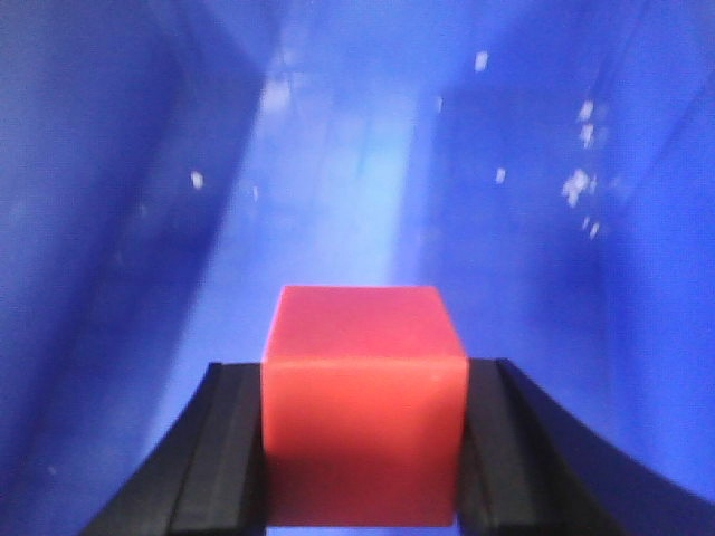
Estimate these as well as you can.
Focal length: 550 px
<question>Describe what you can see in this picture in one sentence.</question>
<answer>A bright red block is between two dark gripper fingers, above a blue bin with white flecks and scuffs on its surface.</answer>
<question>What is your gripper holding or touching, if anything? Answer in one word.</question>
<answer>Block</answer>
<question>Please report the distance between the lens and pixel (x=561, y=279). (Unit: millimetres)</question>
<answer>Roughly 330 mm</answer>
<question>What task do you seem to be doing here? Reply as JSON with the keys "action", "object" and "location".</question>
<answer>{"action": "picking or placing", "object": "red block", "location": "blue bin"}</answer>
<question>is the camera less than 600 mm away from pixel (x=158, y=170)</question>
<answer>Yep</answer>
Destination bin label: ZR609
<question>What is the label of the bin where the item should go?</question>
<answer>Bin ZR609</answer>
